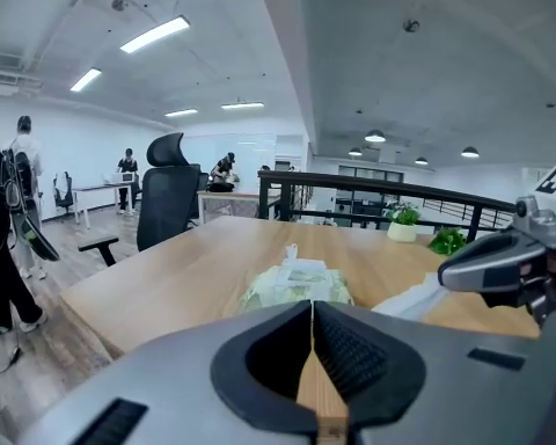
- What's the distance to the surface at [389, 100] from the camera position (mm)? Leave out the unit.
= 3333
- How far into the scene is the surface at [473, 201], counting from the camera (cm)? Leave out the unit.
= 73.6
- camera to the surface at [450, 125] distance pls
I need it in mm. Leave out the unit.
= 3359
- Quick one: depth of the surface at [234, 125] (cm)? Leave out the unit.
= 545.2
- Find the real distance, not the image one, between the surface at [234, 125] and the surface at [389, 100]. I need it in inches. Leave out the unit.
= 189.1
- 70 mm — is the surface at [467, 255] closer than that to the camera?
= no
